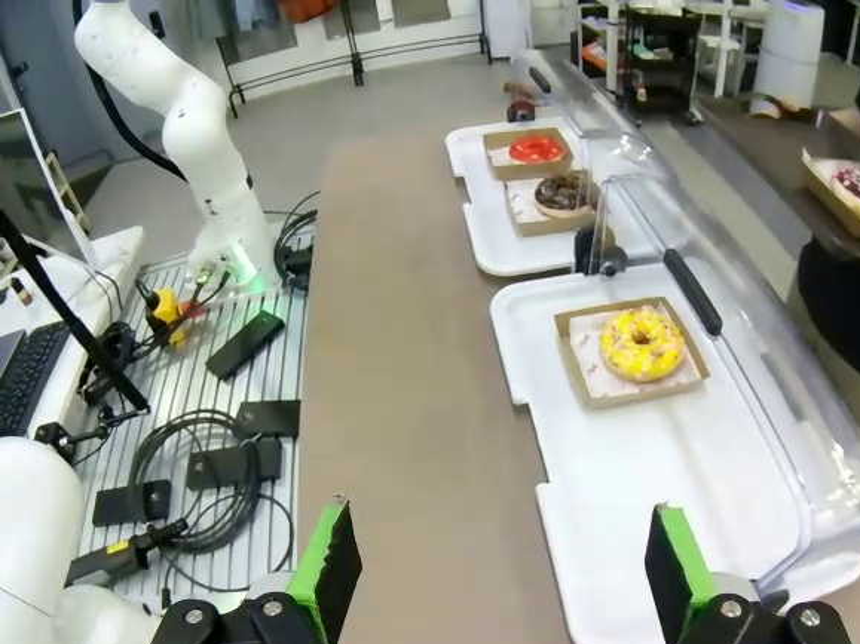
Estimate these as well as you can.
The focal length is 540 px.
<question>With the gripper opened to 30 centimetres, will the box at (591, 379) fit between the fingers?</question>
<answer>Yes</answer>
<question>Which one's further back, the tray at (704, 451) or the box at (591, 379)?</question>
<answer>The box</answer>
